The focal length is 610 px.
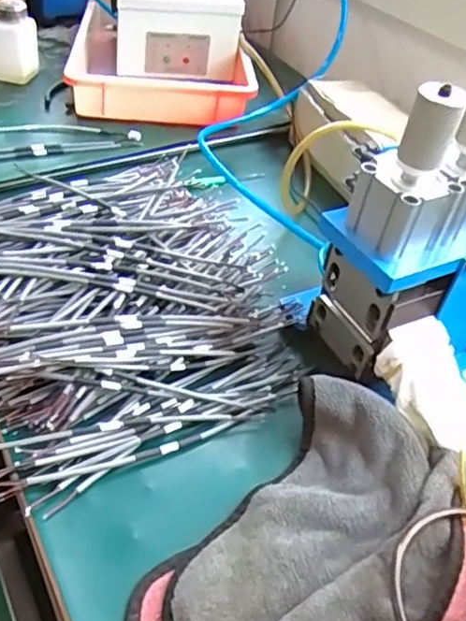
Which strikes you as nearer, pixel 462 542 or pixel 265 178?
pixel 462 542

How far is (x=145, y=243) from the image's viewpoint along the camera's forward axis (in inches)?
20.31

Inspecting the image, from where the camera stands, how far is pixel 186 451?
0.47m

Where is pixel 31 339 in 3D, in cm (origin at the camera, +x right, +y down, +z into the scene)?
(-15.4, 2.2, 45.9)

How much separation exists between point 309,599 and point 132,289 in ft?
0.84

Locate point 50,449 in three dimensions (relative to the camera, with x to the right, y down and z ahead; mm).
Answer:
(-130, 98, 434)

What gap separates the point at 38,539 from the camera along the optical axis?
409 millimetres

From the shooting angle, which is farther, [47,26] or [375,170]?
[47,26]

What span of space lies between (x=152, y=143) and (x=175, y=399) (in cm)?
37.0

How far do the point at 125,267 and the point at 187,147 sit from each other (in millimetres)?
282

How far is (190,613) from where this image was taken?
0.37 metres

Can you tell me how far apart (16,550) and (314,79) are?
0.90 metres

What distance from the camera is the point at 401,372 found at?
46.7 centimetres

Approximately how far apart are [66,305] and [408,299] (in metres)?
0.26

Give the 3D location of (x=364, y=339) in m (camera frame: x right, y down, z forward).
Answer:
(0.104, 0.022, 0.502)

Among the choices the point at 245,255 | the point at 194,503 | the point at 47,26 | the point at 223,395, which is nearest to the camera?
the point at 194,503

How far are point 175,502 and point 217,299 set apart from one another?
0.561 feet

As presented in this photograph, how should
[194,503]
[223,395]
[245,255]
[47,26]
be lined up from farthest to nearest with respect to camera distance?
[47,26] → [245,255] → [223,395] → [194,503]

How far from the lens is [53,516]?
41.7 cm

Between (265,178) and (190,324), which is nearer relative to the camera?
(190,324)

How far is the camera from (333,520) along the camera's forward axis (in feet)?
1.37

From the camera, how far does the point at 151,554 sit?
41.7cm

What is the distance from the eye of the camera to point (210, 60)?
2.734 ft
